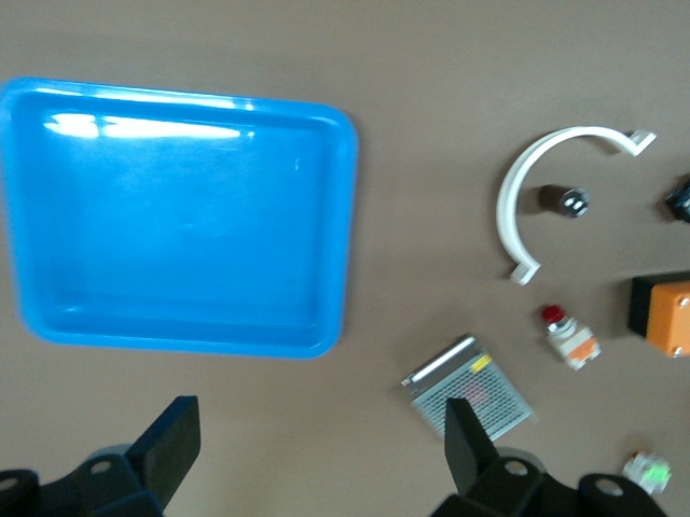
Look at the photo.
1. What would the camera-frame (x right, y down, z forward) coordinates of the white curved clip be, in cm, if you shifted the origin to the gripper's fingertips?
29.6, -18.1, 25.0
